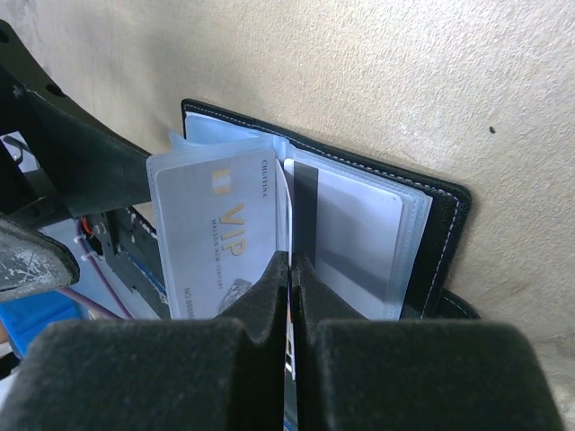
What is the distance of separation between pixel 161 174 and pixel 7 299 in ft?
0.209

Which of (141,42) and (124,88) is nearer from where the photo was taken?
(141,42)

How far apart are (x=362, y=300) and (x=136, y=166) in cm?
12.3

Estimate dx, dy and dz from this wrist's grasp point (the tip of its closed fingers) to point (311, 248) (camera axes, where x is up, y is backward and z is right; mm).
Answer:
(3, -17, 10)

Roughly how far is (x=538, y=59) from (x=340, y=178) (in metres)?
0.072

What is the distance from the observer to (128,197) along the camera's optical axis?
0.583ft

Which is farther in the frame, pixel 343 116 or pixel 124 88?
pixel 124 88

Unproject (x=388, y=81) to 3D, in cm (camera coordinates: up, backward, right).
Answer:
(4.6, -11.6, 3.1)

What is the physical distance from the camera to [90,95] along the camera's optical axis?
298 mm

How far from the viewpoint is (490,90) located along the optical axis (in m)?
0.097

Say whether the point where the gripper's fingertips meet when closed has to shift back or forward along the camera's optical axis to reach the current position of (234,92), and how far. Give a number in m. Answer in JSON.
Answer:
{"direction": "forward", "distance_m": 0.020}

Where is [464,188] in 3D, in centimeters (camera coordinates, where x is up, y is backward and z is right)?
(1.0, -11.2, 5.5)

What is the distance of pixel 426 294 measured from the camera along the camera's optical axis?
13.0 centimetres

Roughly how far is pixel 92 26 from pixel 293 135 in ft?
0.650

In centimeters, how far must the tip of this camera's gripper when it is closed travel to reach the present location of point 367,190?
4.3

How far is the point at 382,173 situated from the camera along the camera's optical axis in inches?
5.03

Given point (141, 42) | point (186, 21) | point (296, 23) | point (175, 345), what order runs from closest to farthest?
point (175, 345) < point (296, 23) < point (186, 21) < point (141, 42)

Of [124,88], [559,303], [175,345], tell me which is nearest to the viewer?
[175,345]

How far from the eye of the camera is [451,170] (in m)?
0.113

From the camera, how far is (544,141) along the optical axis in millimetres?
93

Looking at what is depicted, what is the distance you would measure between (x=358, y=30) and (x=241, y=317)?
9.9cm

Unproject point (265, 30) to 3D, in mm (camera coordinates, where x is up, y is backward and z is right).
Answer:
(78, -143, -11)

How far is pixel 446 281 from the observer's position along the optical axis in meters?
0.129

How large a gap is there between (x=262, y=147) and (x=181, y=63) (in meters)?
0.080

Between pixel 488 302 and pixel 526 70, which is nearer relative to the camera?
pixel 526 70

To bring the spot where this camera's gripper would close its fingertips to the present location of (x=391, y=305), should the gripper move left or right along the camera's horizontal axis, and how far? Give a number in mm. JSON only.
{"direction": "right", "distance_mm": 41}

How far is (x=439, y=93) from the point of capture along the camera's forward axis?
4.19 inches
